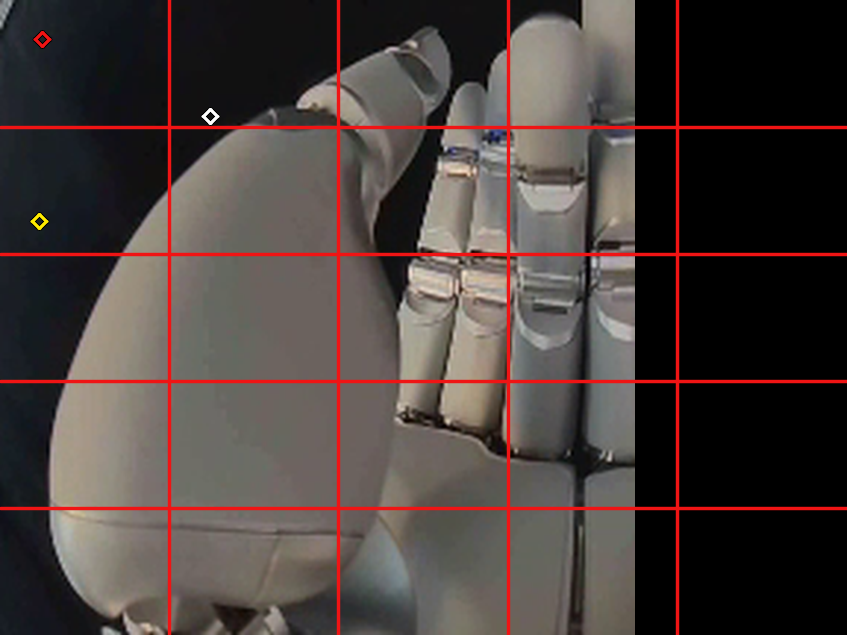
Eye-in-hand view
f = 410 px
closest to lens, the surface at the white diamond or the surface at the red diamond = the surface at the white diamond
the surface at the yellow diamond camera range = 812 millimeters
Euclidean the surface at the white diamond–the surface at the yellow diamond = 489 millimeters
